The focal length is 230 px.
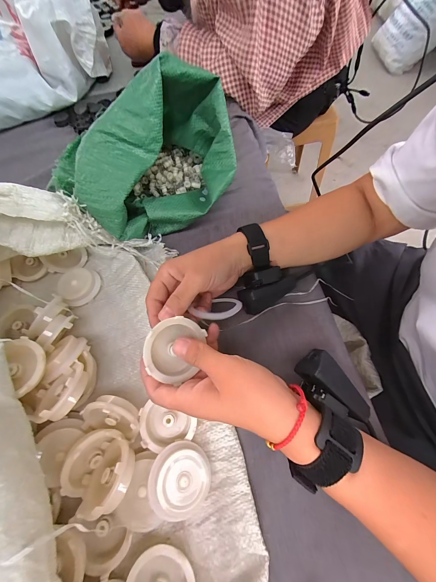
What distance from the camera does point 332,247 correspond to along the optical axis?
30.7cm

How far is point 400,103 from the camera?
0.196 meters

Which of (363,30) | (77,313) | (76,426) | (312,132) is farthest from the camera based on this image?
(312,132)

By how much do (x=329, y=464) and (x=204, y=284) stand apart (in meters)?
0.170

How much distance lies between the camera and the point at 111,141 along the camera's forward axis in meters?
0.284

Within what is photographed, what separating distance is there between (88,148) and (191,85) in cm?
16.4

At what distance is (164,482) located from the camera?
0.694 ft

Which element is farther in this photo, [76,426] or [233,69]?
[233,69]

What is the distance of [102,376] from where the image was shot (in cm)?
28.4

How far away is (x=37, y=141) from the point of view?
48.4 centimetres

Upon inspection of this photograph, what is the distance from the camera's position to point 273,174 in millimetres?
1378

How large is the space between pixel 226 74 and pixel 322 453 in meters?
0.638

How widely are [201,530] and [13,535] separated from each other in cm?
15.2

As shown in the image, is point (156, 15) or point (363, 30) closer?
point (363, 30)

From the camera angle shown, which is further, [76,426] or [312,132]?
[312,132]

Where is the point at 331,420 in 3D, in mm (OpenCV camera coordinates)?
(84, 96, 173)

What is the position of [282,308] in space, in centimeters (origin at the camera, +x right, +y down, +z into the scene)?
(8.2, 2.2, 29.8)

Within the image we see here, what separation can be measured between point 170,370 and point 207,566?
0.544ft

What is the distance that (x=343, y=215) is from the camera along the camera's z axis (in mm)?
296

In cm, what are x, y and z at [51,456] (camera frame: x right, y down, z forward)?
(-15.5, 15.5, 21.8)

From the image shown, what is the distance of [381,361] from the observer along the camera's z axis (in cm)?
41.6

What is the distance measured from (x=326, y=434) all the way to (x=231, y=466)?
4.33 inches

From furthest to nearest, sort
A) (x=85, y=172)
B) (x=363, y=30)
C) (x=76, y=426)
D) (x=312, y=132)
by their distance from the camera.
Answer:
(x=312, y=132), (x=363, y=30), (x=85, y=172), (x=76, y=426)
